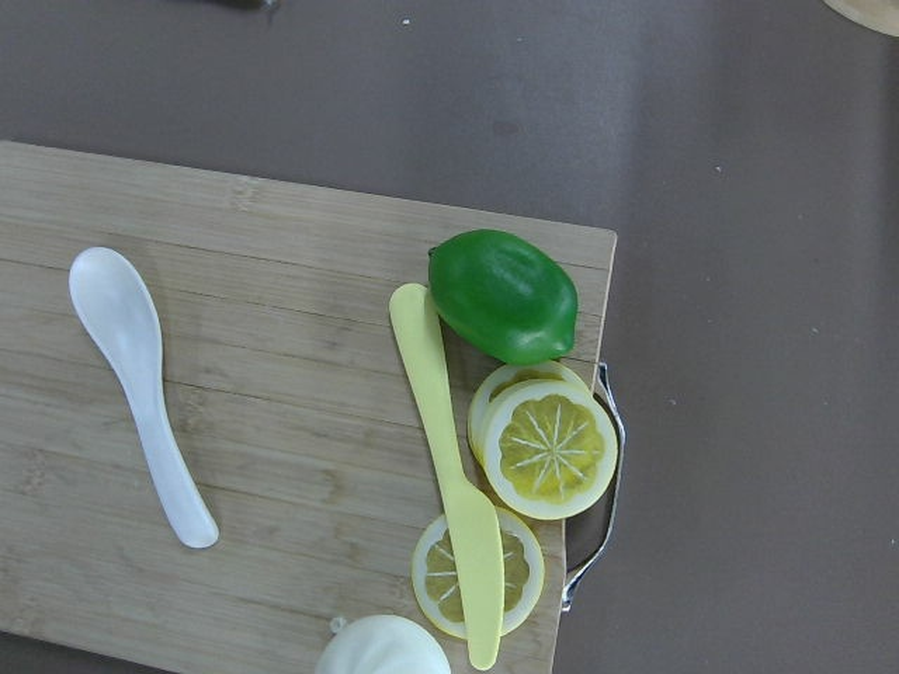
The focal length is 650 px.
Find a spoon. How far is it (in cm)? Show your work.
Position in the image: (110, 295)
Edge pixels: (88, 248), (217, 540)
Size in pixels = sqrt((217 - 88)^2 + (540 - 248)^2) = 319 px
Actual size: about 15.0 cm
Depth = focal length * actual size / size in pixels = 650 * 15.0 / 319 = 30.6 cm
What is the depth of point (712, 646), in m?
0.294
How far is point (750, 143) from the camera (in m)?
0.327
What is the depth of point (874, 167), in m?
0.320
